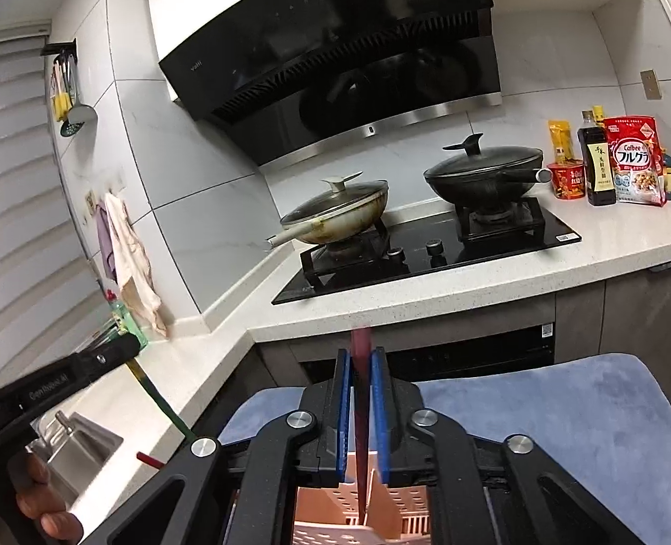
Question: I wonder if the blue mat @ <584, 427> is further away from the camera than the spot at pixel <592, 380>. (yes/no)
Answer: No

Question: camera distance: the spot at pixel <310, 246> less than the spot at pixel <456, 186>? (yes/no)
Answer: No

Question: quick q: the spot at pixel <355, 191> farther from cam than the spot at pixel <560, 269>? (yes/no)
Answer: Yes

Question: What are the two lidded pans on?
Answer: On the stove

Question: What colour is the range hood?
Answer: The range hood is black.

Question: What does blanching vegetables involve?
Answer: Brief boiling, then cooling in ice water

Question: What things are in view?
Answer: Pans, stove, range hood, bottles, food packets, sink, cloths, gripper

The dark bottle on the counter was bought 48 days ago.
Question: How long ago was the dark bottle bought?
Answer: The dark bottle was bought 48 days ago.

